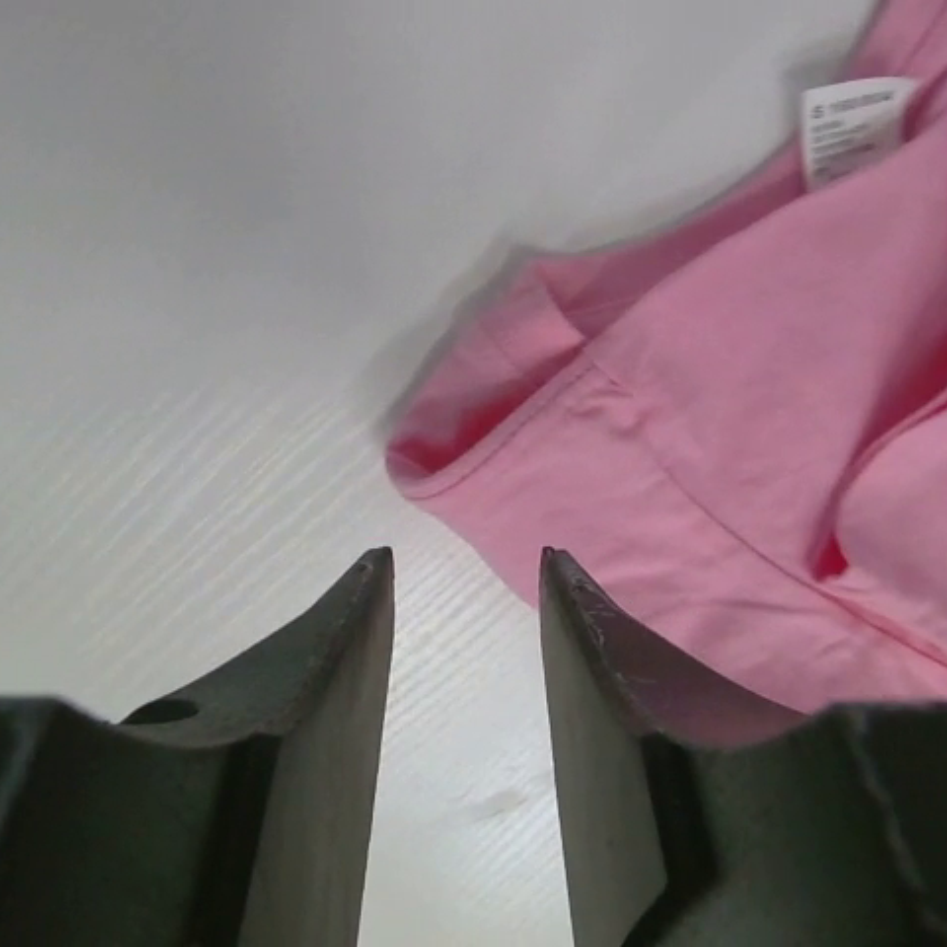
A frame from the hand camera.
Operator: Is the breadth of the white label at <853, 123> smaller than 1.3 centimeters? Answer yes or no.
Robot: No
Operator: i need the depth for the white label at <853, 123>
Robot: Roughly 19.9 centimeters
